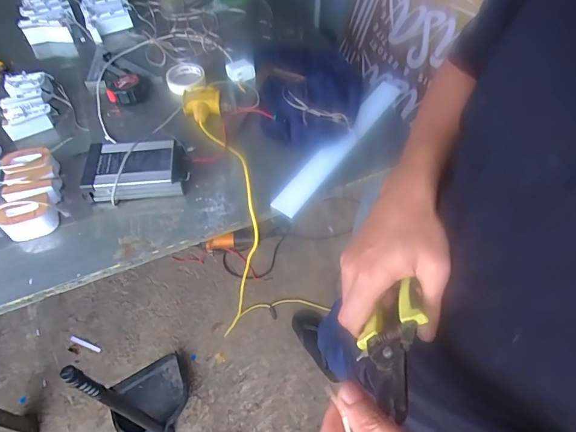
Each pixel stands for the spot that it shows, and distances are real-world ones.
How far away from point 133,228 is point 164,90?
1.308 ft

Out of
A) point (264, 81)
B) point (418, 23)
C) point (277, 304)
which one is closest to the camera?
point (264, 81)

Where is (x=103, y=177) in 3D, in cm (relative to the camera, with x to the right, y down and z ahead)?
(-34.0, -7.2, 71.5)

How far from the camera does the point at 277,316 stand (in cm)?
139.1

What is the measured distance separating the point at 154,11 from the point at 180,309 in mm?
987

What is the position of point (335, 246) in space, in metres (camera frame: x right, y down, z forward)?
(0.188, 0.121, 1.569)

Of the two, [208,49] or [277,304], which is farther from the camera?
[277,304]

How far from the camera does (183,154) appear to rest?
2.570 ft

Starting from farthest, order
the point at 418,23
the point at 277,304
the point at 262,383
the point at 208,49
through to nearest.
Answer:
the point at 418,23 → the point at 277,304 → the point at 262,383 → the point at 208,49

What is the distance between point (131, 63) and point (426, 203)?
94.3cm

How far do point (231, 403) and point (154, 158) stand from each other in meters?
0.859

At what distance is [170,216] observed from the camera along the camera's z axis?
0.712 m

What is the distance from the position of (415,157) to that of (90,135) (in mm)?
769

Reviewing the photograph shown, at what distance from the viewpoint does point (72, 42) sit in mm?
1146

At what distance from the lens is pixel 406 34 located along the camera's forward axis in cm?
160.6

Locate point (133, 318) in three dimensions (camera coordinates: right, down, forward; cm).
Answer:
(-55.4, 36.6, 139.3)

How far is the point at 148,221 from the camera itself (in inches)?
28.25

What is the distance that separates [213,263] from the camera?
152.9cm

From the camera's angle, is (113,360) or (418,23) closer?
(113,360)

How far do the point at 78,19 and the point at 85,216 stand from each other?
77.4 cm

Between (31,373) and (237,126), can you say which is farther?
(31,373)

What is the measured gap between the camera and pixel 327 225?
1613 millimetres

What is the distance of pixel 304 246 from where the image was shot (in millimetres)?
1576
